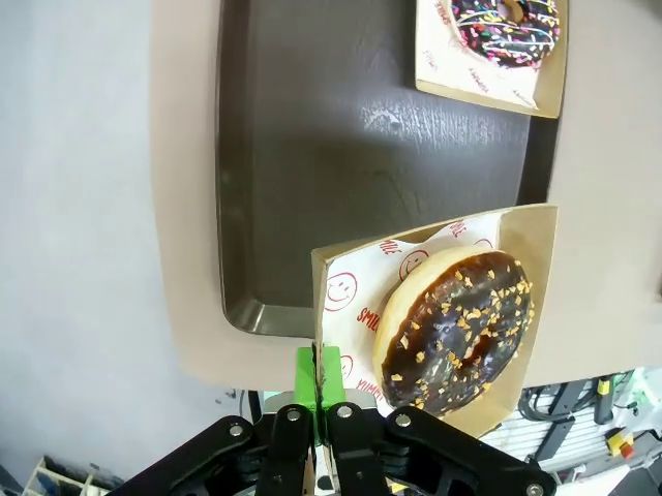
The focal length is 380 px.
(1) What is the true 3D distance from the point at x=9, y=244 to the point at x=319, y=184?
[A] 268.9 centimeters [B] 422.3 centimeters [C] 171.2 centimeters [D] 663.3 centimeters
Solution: [C] 171.2 centimeters
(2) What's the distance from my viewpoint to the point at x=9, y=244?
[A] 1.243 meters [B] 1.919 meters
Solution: [A] 1.243 meters
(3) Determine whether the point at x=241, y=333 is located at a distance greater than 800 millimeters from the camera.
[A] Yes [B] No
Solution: [B] No
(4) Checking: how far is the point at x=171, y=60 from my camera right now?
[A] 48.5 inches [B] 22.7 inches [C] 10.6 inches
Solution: [C] 10.6 inches
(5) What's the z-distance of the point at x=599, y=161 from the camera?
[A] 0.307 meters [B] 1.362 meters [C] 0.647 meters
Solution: [A] 0.307 meters
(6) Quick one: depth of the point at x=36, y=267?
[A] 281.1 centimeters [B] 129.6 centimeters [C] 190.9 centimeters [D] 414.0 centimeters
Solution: [B] 129.6 centimeters
